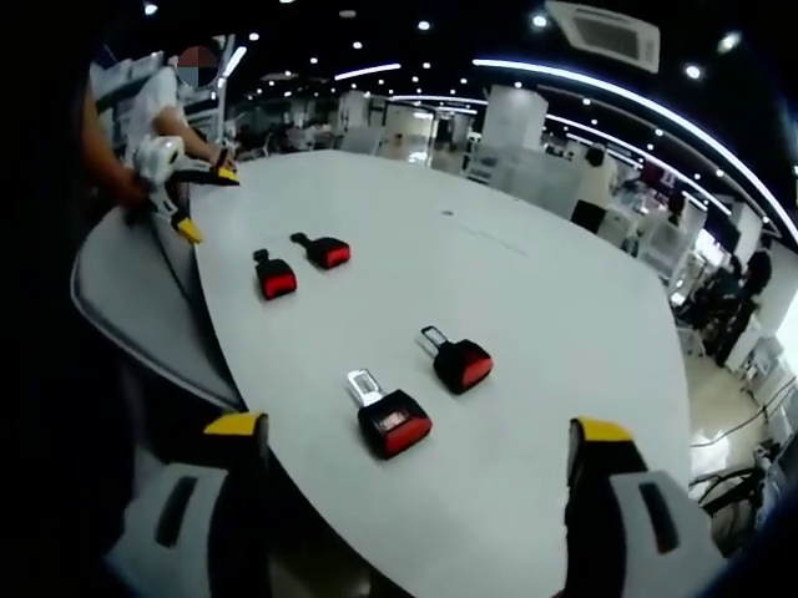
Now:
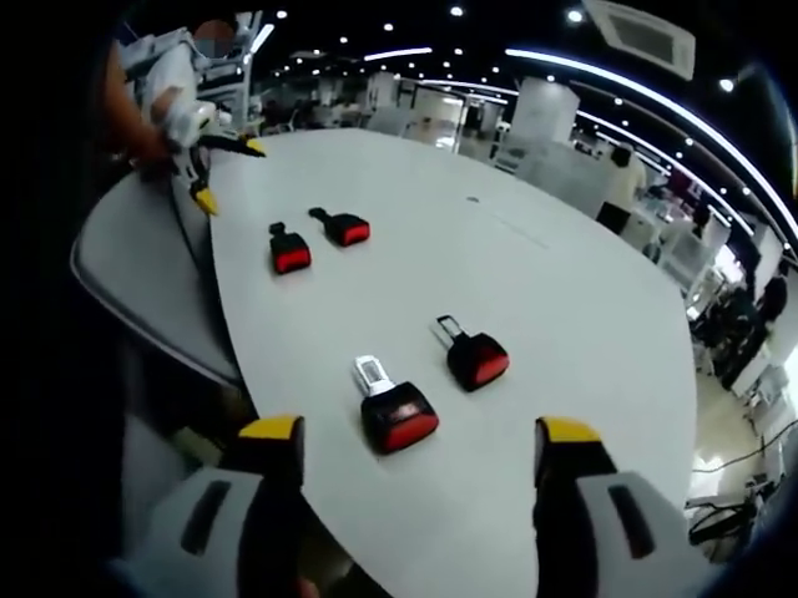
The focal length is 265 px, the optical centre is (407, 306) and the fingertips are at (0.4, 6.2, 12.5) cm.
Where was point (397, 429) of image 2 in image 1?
[393, 434]
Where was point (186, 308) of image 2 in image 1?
[180, 336]
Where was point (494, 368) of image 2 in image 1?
[479, 370]
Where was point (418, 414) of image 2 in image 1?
[412, 418]
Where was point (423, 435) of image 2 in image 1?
[418, 438]
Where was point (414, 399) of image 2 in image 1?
[407, 405]
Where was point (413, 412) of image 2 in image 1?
[406, 417]
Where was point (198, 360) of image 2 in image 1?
[197, 384]
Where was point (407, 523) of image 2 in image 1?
[413, 523]
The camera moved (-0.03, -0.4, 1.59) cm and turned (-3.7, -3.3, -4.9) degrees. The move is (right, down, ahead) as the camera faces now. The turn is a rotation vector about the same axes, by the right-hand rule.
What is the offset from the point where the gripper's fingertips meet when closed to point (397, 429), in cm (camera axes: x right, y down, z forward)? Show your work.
Same point in image 1: (393, 434)
Lens distortion: too large to triangulate
Depth by eye ~ 18.0 cm
Right of the camera ~ -0.8 cm
Down from the camera ~ 9.1 cm
From the fingertips = (right, down, depth) - fingertips = (-0.8, 9.1, 18.0) - (0.4, 6.2, 12.5) = (-1.2, 2.9, 5.5) cm
Would the fingertips close on that exact spot? no
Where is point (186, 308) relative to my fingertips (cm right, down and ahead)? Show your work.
Same point in image 1: (180, 336)
Lens distortion: too large to triangulate
Depth by eye ~ 19.9 cm
Right of the camera ~ -22.5 cm
Down from the camera ~ 0.2 cm
From the fingertips = (right, down, depth) - fingertips = (-22.5, 0.2, 19.9) - (0.4, 6.2, 12.5) = (-22.9, -6.0, 7.4) cm
Would the fingertips close on that exact spot? no
